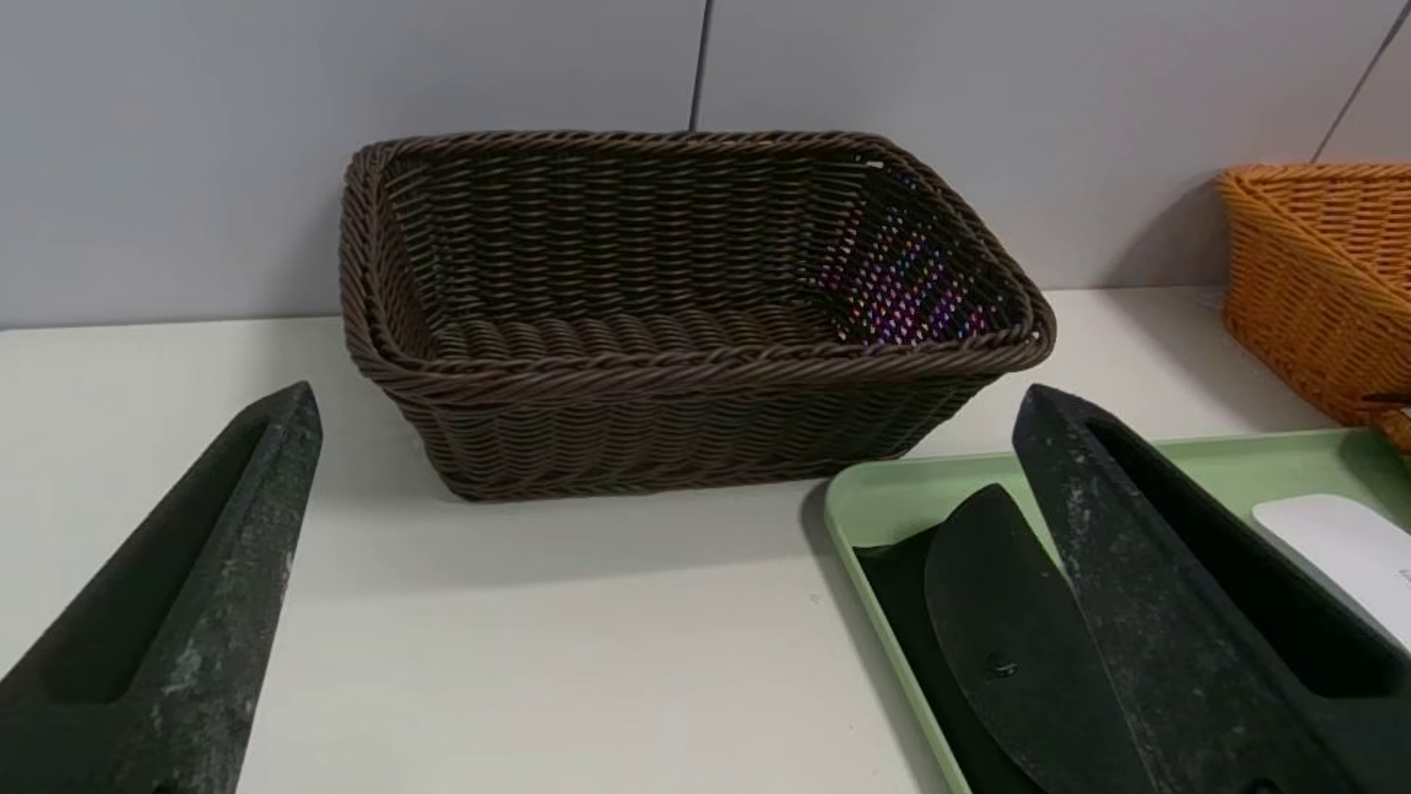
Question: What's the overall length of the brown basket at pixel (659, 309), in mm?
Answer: 296 mm.

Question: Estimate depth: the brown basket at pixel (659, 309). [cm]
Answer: 53.8 cm.

